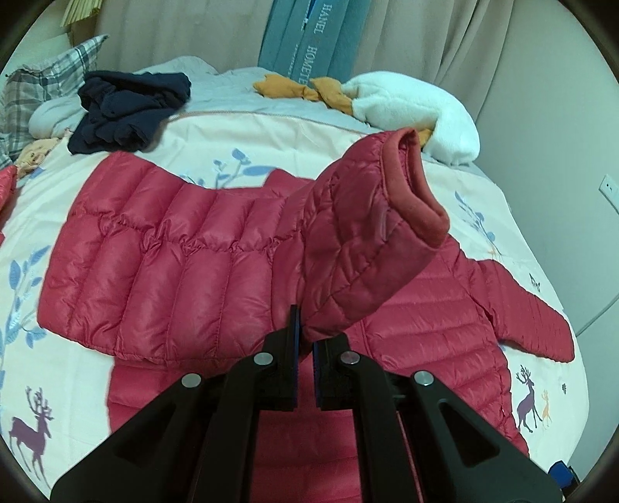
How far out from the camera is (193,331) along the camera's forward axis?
129 mm

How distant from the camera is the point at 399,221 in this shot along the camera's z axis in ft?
0.221

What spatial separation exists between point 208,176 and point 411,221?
0.370 metres

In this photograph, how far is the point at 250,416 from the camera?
50mm

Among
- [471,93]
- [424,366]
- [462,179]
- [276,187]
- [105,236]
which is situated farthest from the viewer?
[471,93]

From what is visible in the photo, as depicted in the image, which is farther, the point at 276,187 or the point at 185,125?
the point at 185,125

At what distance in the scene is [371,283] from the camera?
0.073 meters

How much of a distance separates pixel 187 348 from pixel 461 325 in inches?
11.00

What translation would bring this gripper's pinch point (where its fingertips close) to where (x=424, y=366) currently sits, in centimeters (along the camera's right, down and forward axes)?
(11.1, 7.4, 5.6)

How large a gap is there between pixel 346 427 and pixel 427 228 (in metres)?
0.156

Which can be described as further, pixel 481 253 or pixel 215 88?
pixel 215 88

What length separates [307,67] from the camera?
933mm

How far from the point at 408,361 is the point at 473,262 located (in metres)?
0.238

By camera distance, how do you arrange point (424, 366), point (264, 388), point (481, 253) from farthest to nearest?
point (481, 253)
point (424, 366)
point (264, 388)

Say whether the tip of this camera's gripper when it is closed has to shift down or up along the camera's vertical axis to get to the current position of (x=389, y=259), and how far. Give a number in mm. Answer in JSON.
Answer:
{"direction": "up", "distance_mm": 32}

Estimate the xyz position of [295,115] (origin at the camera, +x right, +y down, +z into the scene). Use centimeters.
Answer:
(-2.5, -29.4, 45.8)

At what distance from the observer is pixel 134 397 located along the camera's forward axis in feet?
0.365

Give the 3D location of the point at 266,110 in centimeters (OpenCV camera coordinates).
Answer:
(-9.0, -31.5, 46.0)

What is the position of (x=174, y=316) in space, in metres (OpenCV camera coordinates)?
(-0.084, 0.041, 0.131)

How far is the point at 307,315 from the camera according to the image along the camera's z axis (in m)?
0.095

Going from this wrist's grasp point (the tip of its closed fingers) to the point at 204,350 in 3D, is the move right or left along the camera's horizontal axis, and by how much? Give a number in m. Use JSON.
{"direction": "left", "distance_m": 0.062}

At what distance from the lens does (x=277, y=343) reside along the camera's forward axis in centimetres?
8.4

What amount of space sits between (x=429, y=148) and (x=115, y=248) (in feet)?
2.374

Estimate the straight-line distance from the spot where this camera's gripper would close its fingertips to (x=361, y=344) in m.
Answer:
0.095

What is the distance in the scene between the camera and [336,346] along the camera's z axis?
0.086m

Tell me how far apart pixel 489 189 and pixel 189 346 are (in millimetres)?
856

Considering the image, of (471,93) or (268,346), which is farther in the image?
(471,93)
